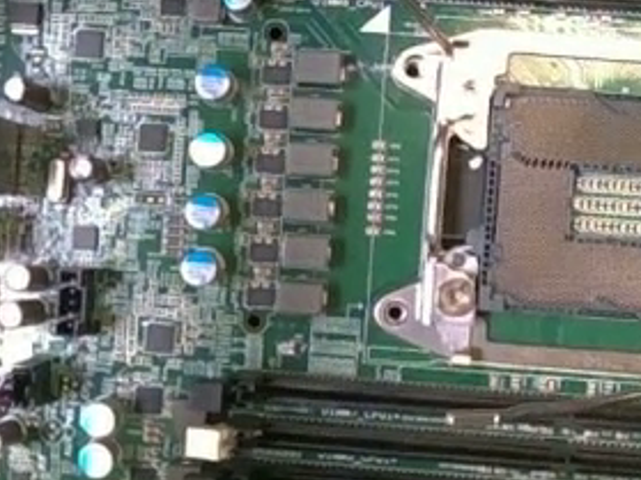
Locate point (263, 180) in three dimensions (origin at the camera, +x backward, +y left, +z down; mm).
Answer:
(-210, 13, -14)

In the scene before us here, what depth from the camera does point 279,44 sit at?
0.210 m

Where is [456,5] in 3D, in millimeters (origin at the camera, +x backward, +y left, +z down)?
(-207, -31, -54)

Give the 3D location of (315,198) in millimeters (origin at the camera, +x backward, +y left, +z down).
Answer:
(-204, 1, -9)

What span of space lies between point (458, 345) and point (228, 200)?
0.062 m

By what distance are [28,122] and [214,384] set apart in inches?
3.05

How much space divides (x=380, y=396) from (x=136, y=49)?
98 millimetres

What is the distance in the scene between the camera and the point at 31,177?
213mm

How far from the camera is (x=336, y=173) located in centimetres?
20.8

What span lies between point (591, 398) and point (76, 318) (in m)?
0.116

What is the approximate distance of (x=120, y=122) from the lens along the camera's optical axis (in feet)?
0.696

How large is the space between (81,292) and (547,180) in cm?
10.9

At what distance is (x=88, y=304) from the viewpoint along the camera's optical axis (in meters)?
0.207

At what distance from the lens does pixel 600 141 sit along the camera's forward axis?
0.205 m

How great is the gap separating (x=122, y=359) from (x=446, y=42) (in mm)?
104

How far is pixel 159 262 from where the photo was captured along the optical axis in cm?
21.2

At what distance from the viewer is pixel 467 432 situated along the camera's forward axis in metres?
0.206

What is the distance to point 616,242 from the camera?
0.671ft
